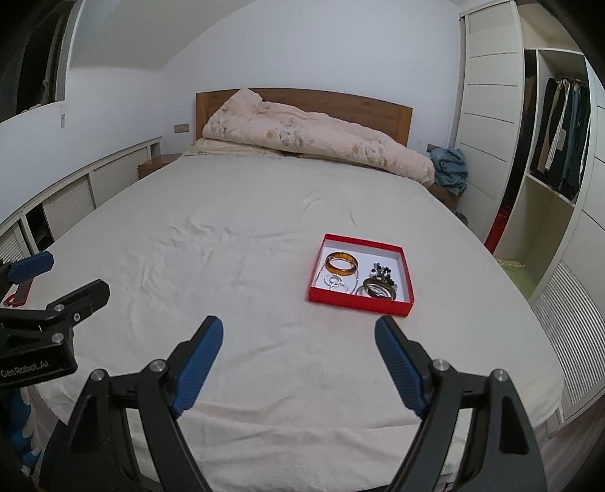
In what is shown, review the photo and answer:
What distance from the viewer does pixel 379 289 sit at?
46.8cm

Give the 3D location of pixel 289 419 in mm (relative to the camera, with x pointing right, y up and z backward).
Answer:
(-13, -217, -251)

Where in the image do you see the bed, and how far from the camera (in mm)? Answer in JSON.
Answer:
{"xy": [245, 265], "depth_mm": 510}

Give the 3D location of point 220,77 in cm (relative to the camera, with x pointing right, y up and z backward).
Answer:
(-66.6, 149.6, -145.3)

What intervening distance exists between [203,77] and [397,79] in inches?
64.16

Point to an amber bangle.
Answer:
(342, 263)

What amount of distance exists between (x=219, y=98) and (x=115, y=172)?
41.18 inches

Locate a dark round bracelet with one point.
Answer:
(378, 289)

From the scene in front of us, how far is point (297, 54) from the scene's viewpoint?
1334 millimetres

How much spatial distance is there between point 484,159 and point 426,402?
1.908 meters

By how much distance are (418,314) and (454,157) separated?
5.507 ft

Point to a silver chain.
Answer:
[334,282]

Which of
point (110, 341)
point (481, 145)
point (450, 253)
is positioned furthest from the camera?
point (481, 145)

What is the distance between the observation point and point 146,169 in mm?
1591

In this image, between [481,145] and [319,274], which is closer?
[319,274]

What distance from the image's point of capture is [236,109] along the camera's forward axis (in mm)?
1434

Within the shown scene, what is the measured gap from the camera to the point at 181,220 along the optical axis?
0.660 m

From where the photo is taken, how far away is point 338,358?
33.6 centimetres

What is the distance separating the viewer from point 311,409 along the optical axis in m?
0.265

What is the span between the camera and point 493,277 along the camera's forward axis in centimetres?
54.3

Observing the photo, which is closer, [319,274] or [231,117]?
[319,274]

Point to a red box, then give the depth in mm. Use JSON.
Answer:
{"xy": [359, 301], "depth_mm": 410}
